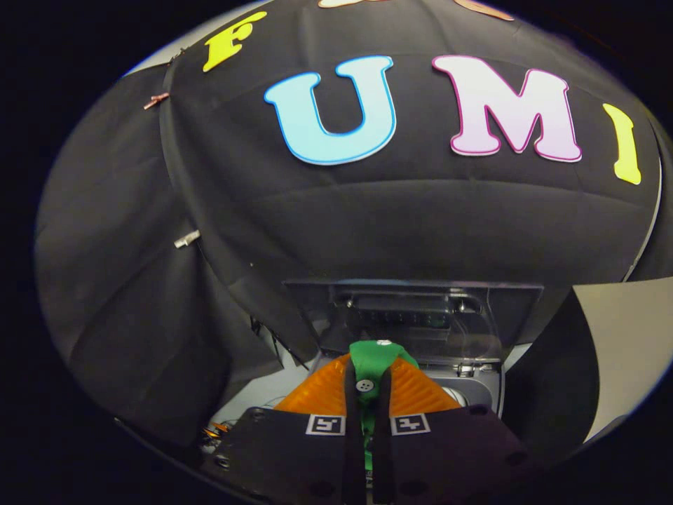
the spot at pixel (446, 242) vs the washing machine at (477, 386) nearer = washing machine at (477, 386)
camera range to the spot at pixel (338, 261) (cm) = 71.0
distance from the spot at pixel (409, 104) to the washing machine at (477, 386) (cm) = 64.0
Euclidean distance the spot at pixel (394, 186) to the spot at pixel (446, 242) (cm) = 21.3
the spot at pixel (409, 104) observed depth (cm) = 38.1
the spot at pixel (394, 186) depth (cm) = 51.2
